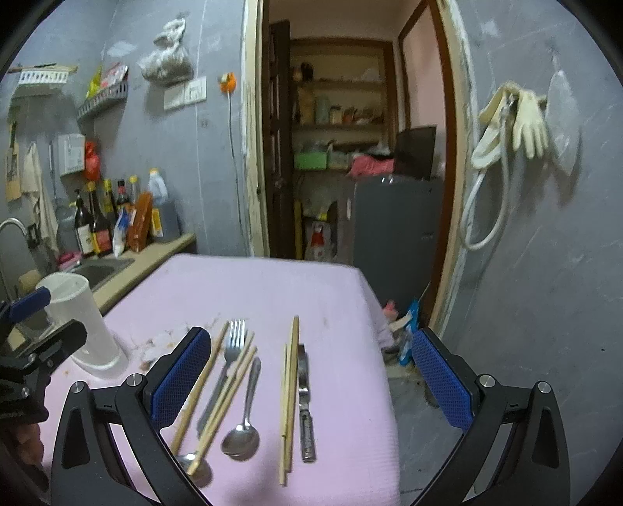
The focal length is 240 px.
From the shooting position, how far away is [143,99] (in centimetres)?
58.0

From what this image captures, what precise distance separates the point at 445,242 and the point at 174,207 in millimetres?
991

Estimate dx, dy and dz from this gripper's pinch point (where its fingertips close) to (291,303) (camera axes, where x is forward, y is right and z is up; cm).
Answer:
(26.9, -3.0, -3.6)

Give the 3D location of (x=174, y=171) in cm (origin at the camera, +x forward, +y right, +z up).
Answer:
(70.0, -47.0, 30.8)

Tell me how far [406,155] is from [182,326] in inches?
56.11

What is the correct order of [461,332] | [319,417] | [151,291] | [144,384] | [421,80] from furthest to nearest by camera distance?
[421,80], [461,332], [151,291], [319,417], [144,384]

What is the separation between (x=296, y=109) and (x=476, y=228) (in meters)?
1.668

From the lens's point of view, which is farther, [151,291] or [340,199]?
[340,199]

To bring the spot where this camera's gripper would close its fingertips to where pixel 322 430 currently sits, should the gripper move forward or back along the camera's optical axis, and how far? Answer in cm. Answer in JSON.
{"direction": "forward", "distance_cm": 5.9}

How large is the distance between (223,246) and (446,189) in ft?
2.797

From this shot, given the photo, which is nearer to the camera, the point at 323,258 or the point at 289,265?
the point at 289,265

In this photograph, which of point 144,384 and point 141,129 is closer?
point 144,384

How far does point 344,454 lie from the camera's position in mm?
162

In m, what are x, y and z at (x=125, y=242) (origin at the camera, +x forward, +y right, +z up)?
(0.641, -0.629, 0.059)

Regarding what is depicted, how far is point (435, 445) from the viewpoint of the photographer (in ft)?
2.147

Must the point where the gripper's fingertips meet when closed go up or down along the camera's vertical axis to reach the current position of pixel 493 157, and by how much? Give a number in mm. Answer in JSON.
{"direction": "up", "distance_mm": 330}

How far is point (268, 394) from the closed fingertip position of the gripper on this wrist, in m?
0.159

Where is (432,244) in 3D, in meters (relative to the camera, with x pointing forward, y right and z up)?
(1.151, 0.655, 0.082)

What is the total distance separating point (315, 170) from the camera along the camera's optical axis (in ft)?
6.259

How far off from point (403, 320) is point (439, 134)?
101.9 centimetres

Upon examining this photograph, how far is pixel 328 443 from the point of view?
0.574 feet

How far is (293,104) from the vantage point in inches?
61.12

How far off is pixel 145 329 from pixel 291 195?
4.539 ft

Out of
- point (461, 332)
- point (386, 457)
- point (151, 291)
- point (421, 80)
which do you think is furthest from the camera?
point (421, 80)

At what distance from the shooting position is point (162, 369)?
69 millimetres

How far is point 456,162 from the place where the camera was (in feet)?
2.229

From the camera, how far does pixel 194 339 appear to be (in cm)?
9.2
